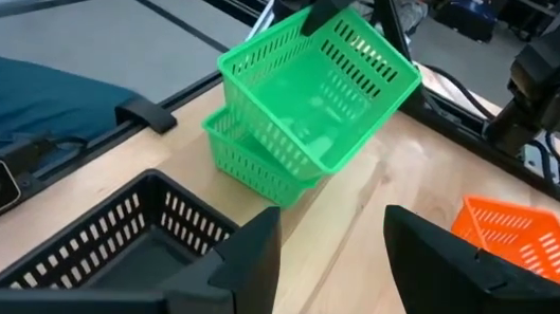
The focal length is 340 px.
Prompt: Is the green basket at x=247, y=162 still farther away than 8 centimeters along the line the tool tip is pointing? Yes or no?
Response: yes

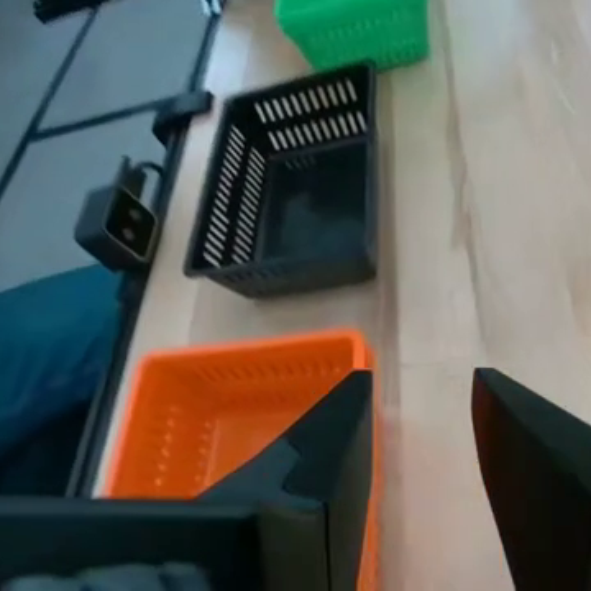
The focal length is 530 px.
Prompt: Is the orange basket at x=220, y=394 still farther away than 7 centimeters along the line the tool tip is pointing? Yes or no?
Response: yes

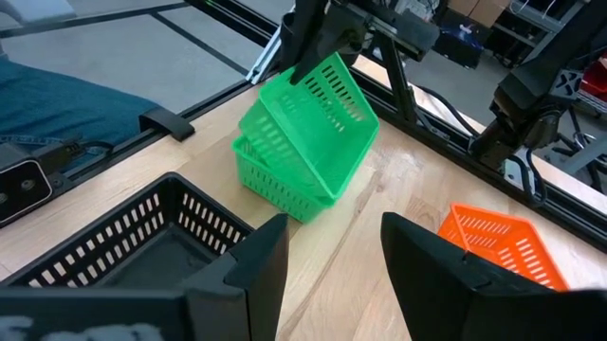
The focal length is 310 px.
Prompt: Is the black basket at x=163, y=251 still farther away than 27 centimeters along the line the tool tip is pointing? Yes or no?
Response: no

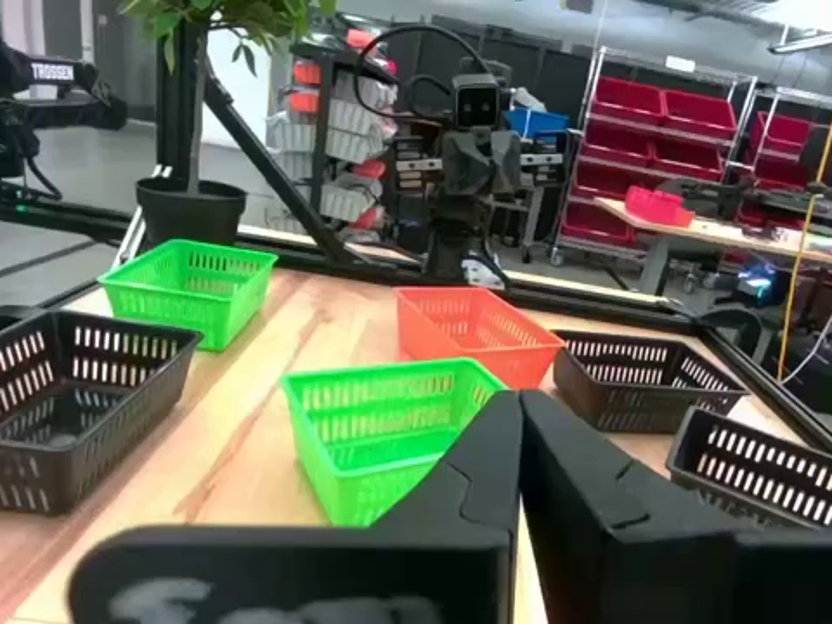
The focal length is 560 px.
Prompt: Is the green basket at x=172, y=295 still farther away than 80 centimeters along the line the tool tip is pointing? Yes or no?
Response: no

